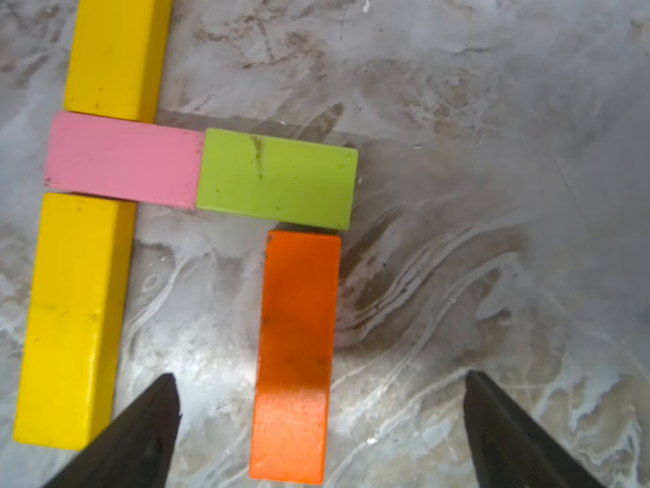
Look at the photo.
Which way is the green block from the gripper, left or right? left
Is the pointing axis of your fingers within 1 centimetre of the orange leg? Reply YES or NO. NO
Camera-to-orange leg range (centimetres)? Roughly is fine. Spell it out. thirteen centimetres
